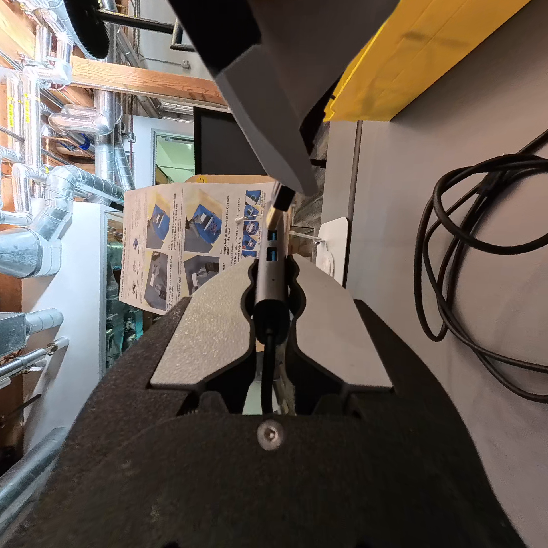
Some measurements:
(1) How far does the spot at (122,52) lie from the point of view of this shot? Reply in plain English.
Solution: That's 2.82 metres.
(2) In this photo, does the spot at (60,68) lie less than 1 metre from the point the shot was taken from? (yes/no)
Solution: no
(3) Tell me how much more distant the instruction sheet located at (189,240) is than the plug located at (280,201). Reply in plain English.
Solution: The instruction sheet located at (189,240) is 0.36 metres farther back.
